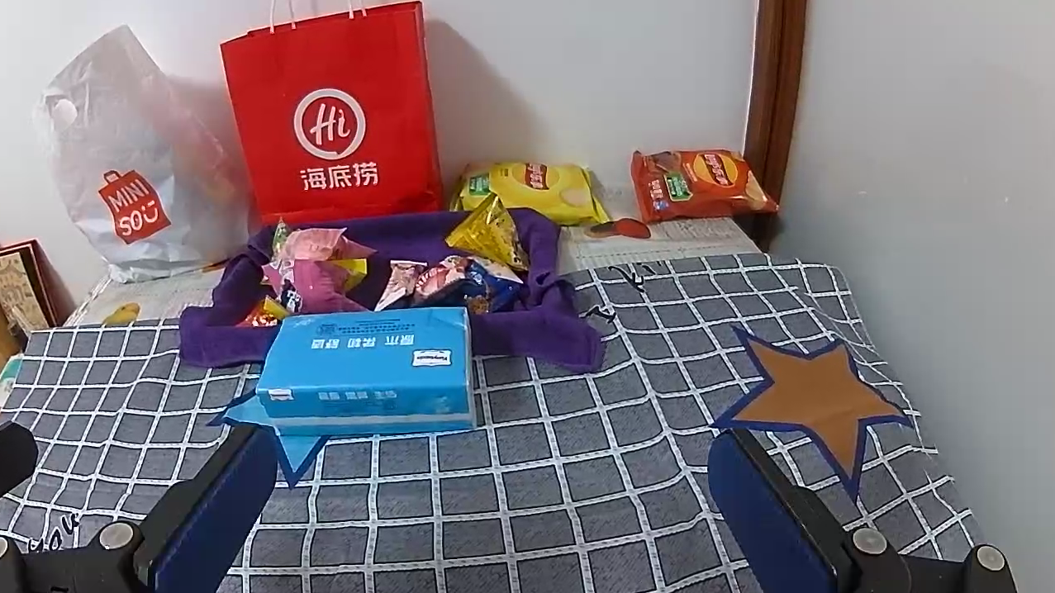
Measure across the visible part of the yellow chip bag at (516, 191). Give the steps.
True size ≈ 16.9 cm
Endpoints: (458, 188), (594, 196)
Size in pixels = √((594 - 458)² + (196 - 188)²) = 136 px
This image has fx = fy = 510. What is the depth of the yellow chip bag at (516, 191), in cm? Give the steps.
Distance = focal length · true size / size in pixels = 510 · 16.9 / 136 = 63.4 cm
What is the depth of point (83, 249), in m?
0.697
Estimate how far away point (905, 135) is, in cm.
39.5
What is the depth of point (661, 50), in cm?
60.9
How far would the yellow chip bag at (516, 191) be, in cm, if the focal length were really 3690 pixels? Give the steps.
Distance = focal length · true size / size in pixels = 3690 · 16.9 / 136 = 458.5 cm
